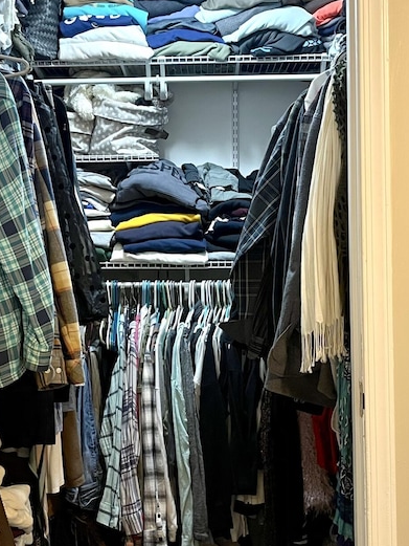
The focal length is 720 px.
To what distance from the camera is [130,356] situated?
2.58m

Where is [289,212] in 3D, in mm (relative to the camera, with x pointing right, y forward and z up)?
(213, 1823, 153)

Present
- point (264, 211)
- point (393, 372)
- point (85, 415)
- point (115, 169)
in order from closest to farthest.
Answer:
point (393, 372), point (264, 211), point (85, 415), point (115, 169)

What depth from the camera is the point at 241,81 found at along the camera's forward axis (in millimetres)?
3030

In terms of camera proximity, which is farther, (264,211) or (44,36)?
(44,36)

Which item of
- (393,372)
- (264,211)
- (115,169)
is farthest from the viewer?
(115,169)

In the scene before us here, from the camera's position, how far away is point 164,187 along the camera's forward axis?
2738mm

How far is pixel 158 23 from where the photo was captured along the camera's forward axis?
2867mm

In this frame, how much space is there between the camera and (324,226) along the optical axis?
61.7 inches

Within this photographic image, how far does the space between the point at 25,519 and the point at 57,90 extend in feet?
5.96

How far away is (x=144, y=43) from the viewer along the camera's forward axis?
280 cm

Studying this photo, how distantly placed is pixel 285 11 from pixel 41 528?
2.02 m

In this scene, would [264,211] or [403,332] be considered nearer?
[403,332]

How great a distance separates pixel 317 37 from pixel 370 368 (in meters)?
1.81

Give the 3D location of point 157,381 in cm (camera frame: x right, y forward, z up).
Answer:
(-17, 256, -39)

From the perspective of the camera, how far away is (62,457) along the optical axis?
2135 mm

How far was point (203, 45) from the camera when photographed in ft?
9.12

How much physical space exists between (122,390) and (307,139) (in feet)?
4.02

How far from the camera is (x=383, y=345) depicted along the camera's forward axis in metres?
1.35

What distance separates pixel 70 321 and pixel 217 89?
5.62 ft

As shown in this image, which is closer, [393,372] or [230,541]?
[393,372]

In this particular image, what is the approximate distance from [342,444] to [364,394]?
1.16 feet

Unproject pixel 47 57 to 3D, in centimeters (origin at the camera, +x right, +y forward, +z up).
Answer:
(-61, 280, 84)
